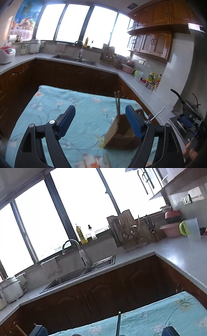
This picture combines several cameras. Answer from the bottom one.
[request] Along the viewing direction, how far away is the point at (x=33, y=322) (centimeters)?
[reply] 138.0 centimeters.
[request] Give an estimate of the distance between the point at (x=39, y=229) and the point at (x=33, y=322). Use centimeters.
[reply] 129.4 centimeters.
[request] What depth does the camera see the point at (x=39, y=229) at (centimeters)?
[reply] 209.8 centimeters.
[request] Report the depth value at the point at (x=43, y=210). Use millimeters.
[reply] 2074 millimeters.
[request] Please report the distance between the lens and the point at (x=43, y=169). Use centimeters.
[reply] 198.5 centimeters.
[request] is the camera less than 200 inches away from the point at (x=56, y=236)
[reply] Yes.
